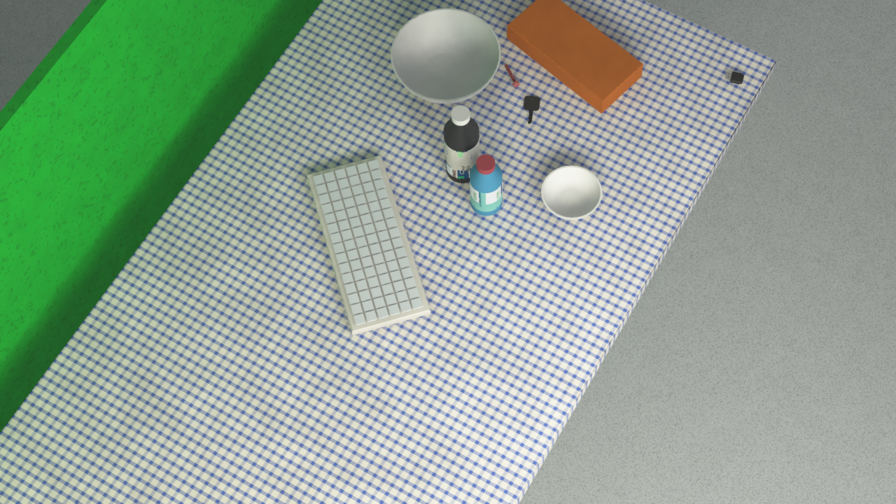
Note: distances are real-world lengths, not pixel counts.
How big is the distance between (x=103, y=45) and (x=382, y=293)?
584 millimetres

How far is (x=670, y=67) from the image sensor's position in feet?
9.099

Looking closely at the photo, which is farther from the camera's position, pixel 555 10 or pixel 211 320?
pixel 555 10

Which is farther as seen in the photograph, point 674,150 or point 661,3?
point 661,3

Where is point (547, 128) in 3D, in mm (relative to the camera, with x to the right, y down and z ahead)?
(168, -210, 2727)

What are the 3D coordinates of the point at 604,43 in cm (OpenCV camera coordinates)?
(26.8, -35.7, 274.9)

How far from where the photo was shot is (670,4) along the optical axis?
360.6cm

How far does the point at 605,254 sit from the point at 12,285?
0.945 m

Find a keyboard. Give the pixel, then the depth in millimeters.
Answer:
(367, 245), 2622 millimeters

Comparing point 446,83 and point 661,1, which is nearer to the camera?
point 446,83

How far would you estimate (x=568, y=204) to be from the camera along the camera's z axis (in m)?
2.656

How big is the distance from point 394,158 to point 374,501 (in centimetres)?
60.0

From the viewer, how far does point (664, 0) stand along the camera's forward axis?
3.612 metres

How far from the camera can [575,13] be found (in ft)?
9.116

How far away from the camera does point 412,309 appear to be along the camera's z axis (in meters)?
2.569

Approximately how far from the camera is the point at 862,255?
3.315 metres

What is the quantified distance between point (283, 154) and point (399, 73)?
0.241 m

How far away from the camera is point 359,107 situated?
9.042 feet
